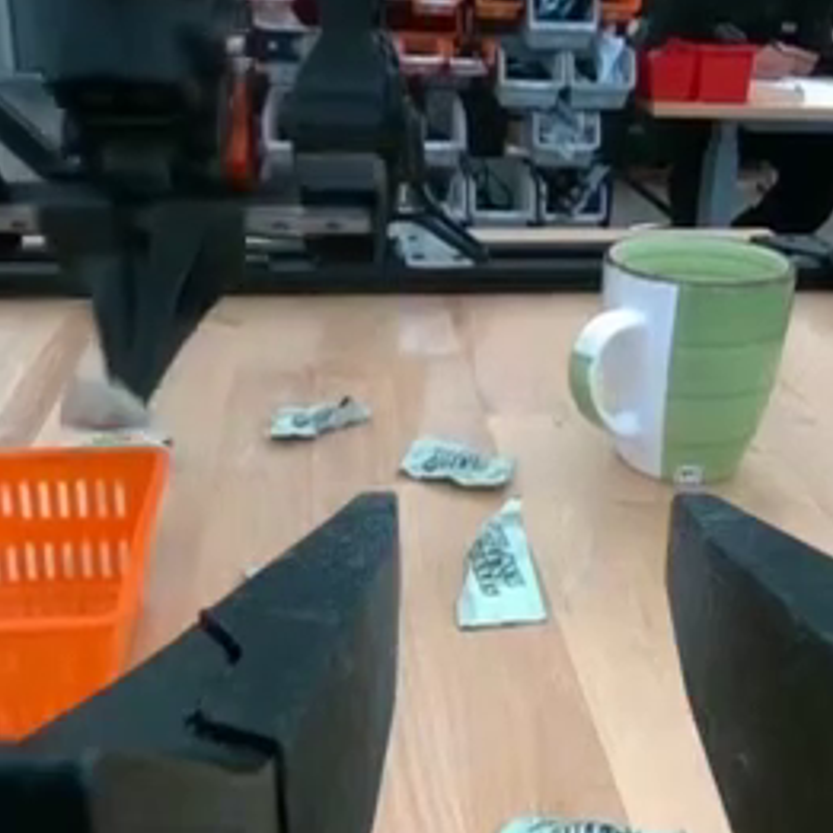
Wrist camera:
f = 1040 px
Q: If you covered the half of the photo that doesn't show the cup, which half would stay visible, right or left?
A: Right.
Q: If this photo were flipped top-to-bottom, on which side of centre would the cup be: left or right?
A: Right.
